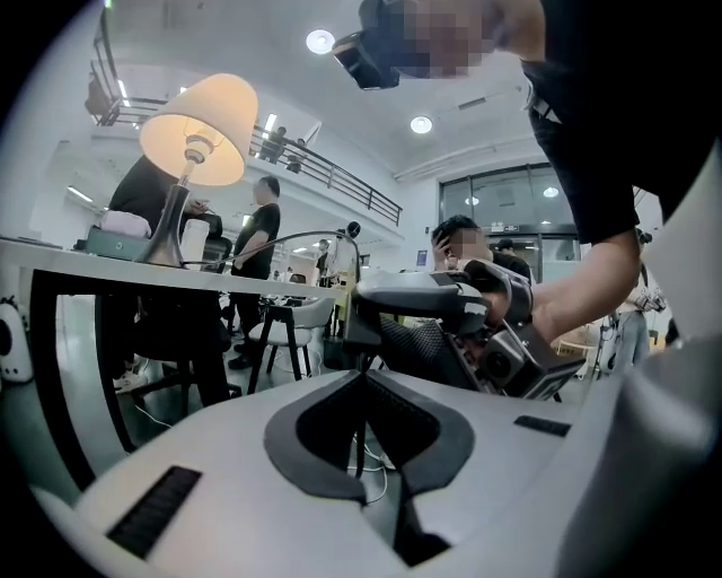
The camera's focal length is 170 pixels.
| 3D dist point [402, 139] to point [232, 189] (m) | 4.47 |
| point [432, 173] → point [307, 229] length (m) | 4.00 |
| camera depth of point [307, 229] (m) | 4.55 |
